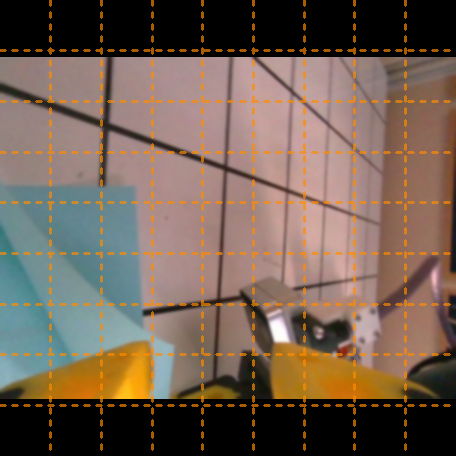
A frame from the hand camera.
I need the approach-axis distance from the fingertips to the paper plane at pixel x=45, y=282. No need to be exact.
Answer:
5 centimetres
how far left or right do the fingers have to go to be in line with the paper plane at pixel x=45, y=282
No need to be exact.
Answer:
Left by 7 centimetres
